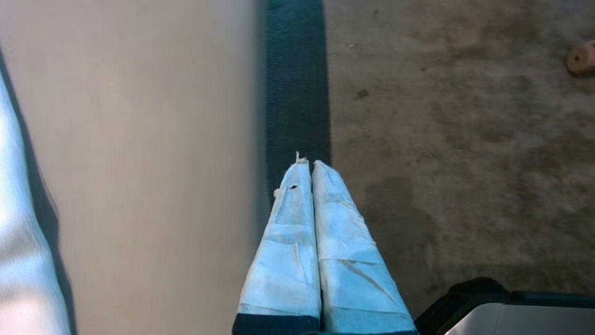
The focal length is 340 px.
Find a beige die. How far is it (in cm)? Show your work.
Position in the image: (588, 56)
Edge pixels: (584, 42), (593, 71)
Span in the image = √((593 − 584)² + (71 − 42)²) = 30 px
Actual span ≈ 6.1 cm
Distance = focal length × actual span ÷ span in the image = 340 × 6.1 ÷ 30 = 69.1 cm
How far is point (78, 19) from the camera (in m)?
0.238
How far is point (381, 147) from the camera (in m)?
0.683
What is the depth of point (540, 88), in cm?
69.0
